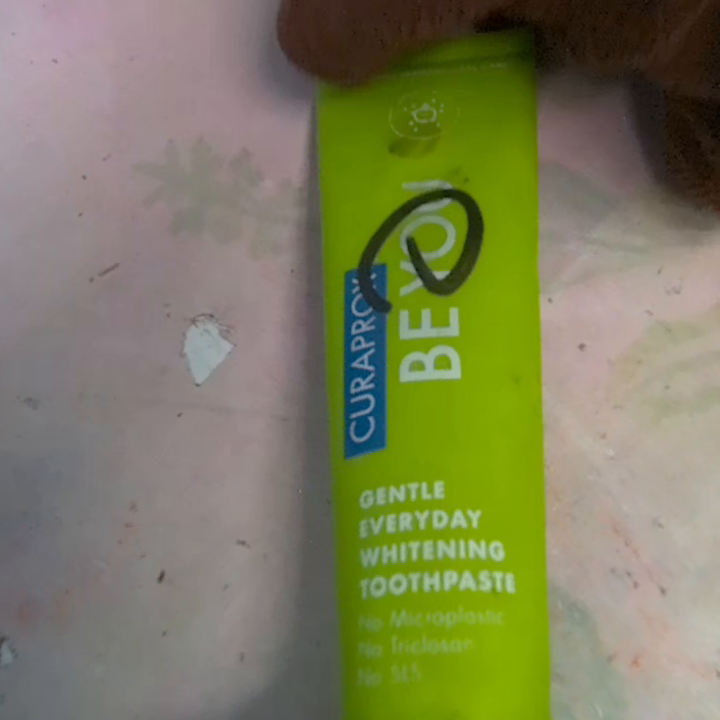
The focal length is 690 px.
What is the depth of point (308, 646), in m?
0.118
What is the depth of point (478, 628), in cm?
8.8
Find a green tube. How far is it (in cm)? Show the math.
Position in the image: (431, 136)
Edges: (334, 502), (543, 497)
Span in the image = √((543 − 334)² + (502 − 497)²) = 209 px
Physical span ≈ 3.0 cm
Distance from the camera = focal length × physical span ÷ span in the image = 690 × 3.0 ÷ 209 = 9.9 cm
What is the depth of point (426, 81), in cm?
11.1
